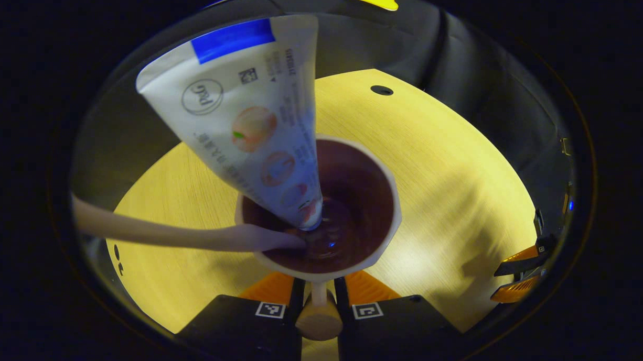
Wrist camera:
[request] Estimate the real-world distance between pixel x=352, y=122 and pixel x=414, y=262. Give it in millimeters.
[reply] Roughly 262mm
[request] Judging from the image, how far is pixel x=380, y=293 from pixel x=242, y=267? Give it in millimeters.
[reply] Roughly 160mm
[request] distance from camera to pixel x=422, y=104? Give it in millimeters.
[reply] Roughly 322mm
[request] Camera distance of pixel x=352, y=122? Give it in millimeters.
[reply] Roughly 274mm
